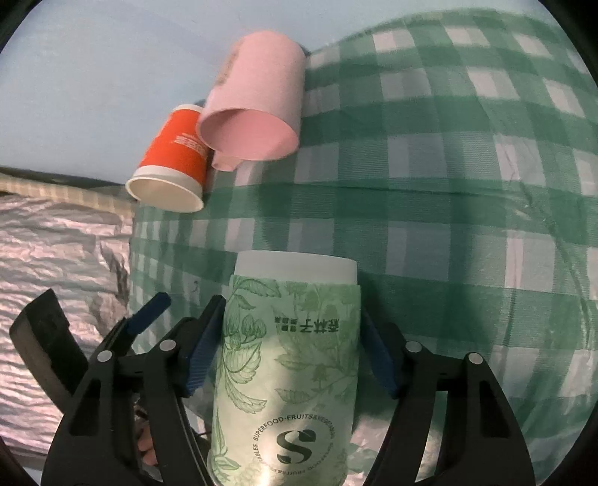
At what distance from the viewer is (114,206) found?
45.9cm

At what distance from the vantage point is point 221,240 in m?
0.21

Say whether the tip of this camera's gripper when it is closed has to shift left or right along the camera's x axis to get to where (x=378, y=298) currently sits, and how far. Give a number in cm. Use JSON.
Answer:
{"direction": "right", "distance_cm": 4.8}

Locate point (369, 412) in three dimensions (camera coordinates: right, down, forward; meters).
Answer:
(0.049, 0.105, 0.109)

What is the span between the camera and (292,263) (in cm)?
9.3

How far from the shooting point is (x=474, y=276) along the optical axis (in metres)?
0.09

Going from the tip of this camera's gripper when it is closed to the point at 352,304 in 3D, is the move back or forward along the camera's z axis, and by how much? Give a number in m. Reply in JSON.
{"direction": "back", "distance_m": 0.036}

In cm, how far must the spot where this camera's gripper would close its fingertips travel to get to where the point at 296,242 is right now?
4.7

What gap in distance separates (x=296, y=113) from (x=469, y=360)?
0.547 feet

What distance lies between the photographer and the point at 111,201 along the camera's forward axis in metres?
0.45

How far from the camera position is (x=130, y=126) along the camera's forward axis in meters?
0.27

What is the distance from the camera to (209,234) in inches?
8.80

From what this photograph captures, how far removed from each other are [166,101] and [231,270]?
0.802 ft

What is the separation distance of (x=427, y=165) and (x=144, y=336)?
18.26 inches

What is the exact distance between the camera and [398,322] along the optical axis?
0.365ft

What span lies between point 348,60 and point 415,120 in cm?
9.1

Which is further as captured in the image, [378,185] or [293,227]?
[293,227]

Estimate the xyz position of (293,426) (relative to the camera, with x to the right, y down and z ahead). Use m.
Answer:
(0.001, 0.076, 0.074)

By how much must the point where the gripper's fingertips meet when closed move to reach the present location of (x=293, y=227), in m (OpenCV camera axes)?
(0.001, -0.048, 0.033)

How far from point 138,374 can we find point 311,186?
14.7 cm

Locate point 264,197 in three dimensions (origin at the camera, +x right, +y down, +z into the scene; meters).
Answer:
(-0.022, -0.037, 0.183)

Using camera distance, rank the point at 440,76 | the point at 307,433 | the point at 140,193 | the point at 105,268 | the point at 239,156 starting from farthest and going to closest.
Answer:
the point at 105,268 → the point at 140,193 → the point at 239,156 → the point at 440,76 → the point at 307,433

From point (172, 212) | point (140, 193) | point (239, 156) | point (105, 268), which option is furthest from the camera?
point (105, 268)

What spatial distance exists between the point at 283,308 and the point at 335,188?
0.09 meters

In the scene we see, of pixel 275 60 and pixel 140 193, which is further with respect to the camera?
pixel 140 193

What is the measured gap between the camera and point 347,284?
95 millimetres
